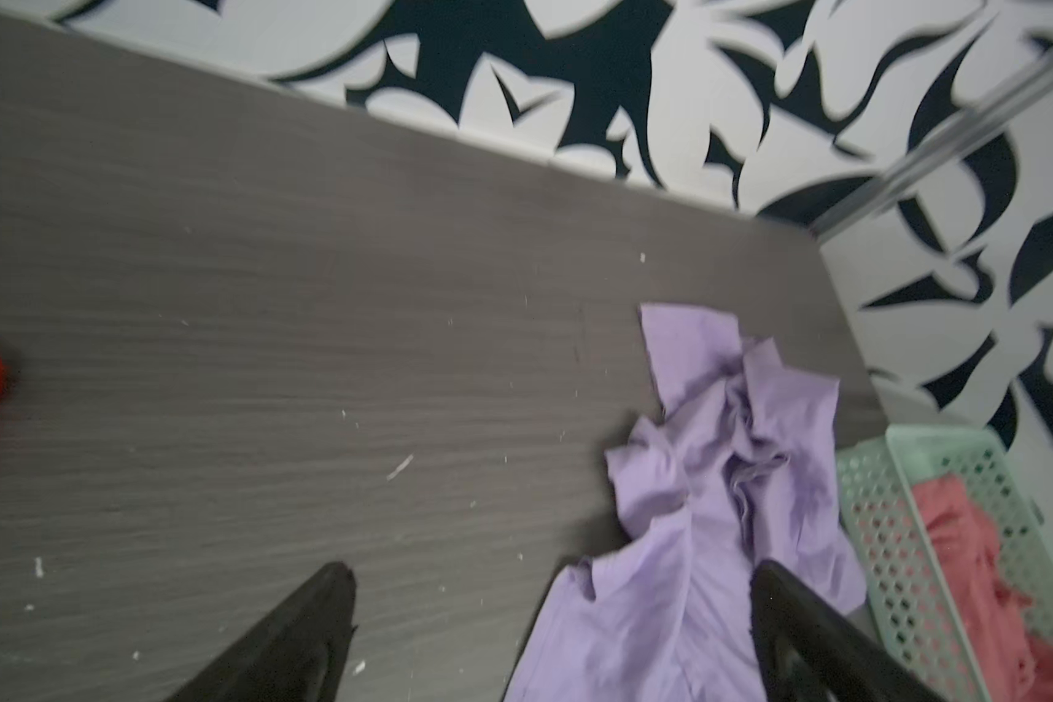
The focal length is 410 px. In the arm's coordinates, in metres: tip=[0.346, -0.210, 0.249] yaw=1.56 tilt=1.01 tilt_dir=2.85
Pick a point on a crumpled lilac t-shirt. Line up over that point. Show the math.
Crumpled lilac t-shirt: pixel (708, 478)
Where the gripper would land: (406, 587)
Gap right in the picture ~ 0.255 m
Gap up in the picture ~ 0.081 m
Picture right, in the arm's axes = (cos(yaw), sin(yaw)) = (cos(1.56), sin(1.56)) = (0.011, 1.000)
Picture up, in the arm's axes = (-sin(yaw), cos(yaw)) = (-1.000, 0.011)
Move = gap right * picture right + gap up * picture up = 0.255 * (0.011, 1.000) + 0.081 * (-1.000, 0.011) = (-0.078, 0.256) m
Target = tip + move = (0.346, -0.210) + (-0.078, 0.256) = (0.268, 0.046) m
Length of the move = sqrt((-0.078)**2 + 0.256**2) = 0.268 m
Already lined up (within 0.02 m)? 0.268 >= 0.02, so no
